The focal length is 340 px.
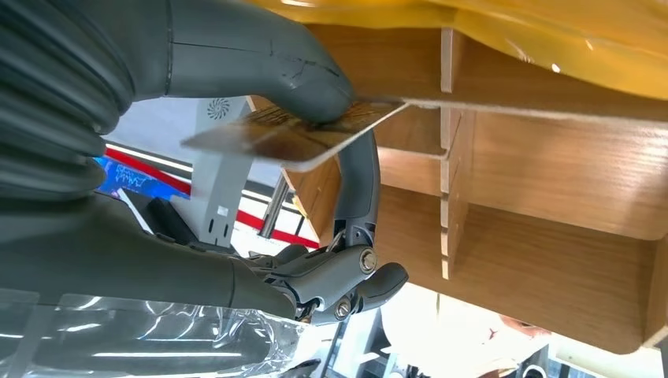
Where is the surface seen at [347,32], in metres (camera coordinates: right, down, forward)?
(0.007, -0.071, 0.150)

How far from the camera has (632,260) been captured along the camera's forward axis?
0.585 ft

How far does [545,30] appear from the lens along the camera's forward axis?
0.306 feet

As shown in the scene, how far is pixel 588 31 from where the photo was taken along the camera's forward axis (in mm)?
88

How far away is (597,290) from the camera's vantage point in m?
0.18

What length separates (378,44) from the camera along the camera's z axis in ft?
0.46

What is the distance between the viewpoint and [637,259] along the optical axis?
17.8 centimetres

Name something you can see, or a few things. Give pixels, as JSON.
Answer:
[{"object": "box", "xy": [551, 181]}, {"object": "thin room key card", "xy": [299, 134]}]

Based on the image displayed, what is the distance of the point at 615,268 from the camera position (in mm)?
180

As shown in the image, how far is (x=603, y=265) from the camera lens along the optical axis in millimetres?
183
